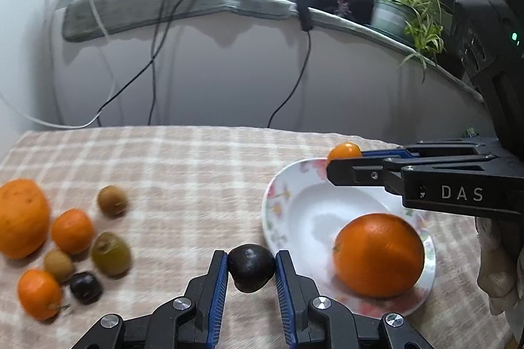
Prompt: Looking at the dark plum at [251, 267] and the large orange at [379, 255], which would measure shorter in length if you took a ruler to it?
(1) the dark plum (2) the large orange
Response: 1

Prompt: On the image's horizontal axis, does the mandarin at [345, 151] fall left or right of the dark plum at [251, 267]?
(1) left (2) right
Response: 2

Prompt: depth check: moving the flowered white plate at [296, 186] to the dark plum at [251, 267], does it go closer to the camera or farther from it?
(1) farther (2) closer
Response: 2

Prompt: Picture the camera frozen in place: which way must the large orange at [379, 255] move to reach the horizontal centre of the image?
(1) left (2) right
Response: 1

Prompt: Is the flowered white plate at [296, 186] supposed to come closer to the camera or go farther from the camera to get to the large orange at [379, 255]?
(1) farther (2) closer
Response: 2

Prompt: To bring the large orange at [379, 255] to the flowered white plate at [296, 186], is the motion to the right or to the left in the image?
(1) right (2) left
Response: 2

